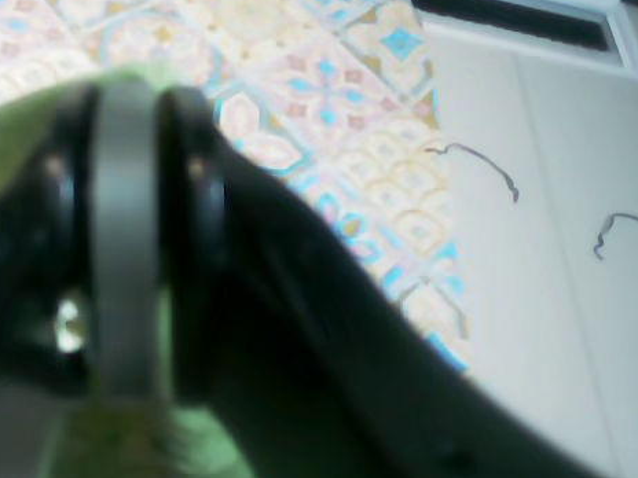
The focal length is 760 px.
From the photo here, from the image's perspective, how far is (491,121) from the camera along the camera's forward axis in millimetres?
602

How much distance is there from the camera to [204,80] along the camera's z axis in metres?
0.519

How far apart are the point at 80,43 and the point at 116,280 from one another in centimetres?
44.9

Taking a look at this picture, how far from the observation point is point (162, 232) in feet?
0.317

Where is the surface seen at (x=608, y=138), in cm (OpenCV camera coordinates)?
(21.3, -8.0, 63.8)

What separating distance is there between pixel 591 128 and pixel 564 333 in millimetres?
194

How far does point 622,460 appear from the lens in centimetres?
48.5

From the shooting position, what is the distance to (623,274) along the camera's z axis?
566mm

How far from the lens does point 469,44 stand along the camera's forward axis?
0.642 meters

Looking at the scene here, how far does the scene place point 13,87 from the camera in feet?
1.496

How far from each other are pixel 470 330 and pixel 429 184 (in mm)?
107

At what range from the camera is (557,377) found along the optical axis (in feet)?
1.642

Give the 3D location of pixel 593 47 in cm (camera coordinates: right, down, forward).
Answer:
(22.4, -16.5, 69.7)

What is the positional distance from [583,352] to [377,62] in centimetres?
24.4

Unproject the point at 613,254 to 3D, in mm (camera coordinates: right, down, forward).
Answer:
(192, 8, 573)

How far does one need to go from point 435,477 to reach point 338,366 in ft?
0.043

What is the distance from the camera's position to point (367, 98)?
0.567 m
